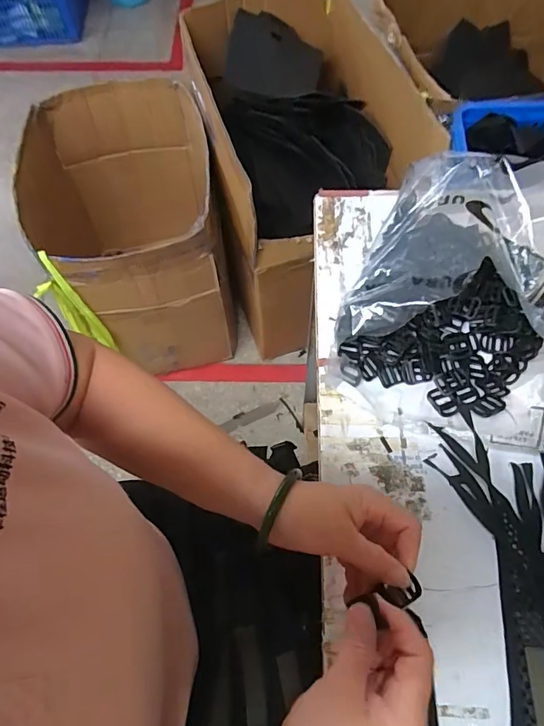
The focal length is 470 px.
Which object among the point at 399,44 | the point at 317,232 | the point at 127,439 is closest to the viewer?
the point at 127,439

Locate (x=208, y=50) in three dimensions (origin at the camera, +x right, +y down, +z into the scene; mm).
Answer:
(-150, -711, 1222)

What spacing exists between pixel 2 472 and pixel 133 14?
2.320 metres

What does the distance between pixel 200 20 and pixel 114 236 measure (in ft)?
1.920

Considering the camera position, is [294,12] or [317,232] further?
[294,12]

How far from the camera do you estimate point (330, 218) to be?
66.3 cm

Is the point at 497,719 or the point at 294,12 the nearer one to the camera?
the point at 497,719

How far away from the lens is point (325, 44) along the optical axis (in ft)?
4.392

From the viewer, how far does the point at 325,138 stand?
1244mm

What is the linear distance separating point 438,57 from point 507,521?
149.7 cm

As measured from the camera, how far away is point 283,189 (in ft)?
4.210

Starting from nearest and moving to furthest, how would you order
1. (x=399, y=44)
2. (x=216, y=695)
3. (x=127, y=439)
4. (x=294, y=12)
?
(x=127, y=439) < (x=216, y=695) < (x=399, y=44) < (x=294, y=12)

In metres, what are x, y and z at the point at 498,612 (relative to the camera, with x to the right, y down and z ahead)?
(0.218, 0.242, 0.421)

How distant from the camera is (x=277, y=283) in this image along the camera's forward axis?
3.762 ft

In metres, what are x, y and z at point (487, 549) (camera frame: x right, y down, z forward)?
(0.215, 0.189, 0.446)

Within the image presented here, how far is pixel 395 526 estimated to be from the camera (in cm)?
33.4

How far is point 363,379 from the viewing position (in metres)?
0.541

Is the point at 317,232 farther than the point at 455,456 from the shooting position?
Yes

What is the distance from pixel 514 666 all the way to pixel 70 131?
1.406 meters

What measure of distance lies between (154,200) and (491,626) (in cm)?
133.7

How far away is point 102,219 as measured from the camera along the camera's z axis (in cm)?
144.1

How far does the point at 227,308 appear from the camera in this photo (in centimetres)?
123.5

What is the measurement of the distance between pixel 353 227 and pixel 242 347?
0.763 metres
